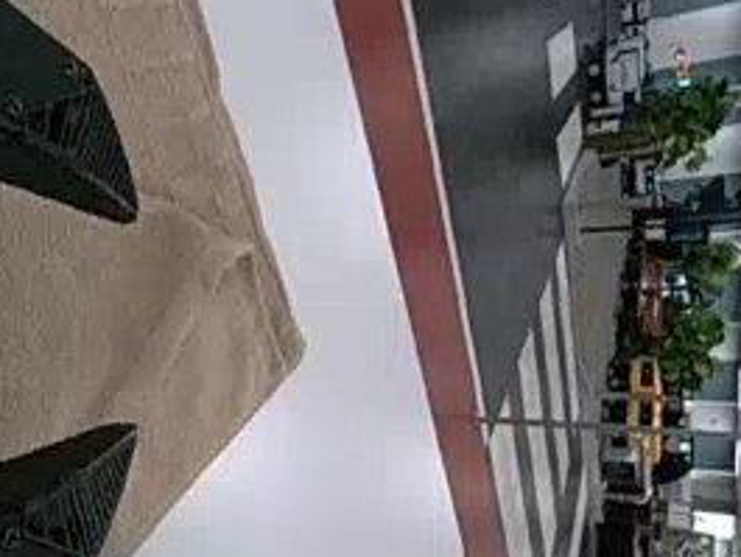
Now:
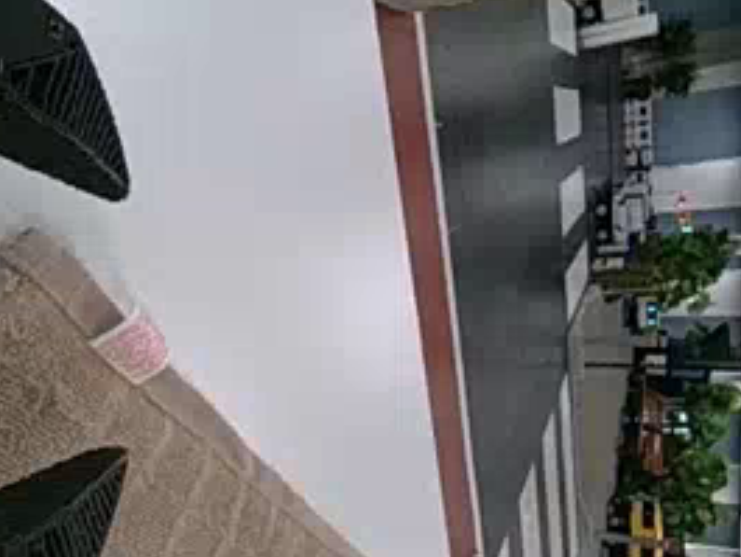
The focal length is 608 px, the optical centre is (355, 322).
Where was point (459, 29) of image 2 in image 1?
out of view
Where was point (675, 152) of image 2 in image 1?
[672, 1]
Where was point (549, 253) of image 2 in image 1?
[539, 119]
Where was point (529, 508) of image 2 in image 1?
[528, 366]
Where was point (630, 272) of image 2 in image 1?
[626, 134]
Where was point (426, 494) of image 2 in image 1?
[380, 260]
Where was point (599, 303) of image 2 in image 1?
[594, 168]
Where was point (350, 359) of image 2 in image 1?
[287, 113]
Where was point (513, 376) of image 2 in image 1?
[506, 244]
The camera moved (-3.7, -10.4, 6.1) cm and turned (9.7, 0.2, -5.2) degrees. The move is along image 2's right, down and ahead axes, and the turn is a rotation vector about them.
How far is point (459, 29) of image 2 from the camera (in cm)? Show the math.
Match in image 1: out of view, so can't triangulate
Estimated depth ≈ 331.7 cm
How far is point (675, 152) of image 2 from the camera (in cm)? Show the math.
Match in image 1: (672, 1)
Lens distortion: small
Corrected for the turn = (672, 1) rotated by (-9.7, -0.2, 5.2) degrees = (670, 150)
Parallax in x = 670 − 675 = -5 px, too small to triangulate
Estimated depth ≈ 1349.7 cm
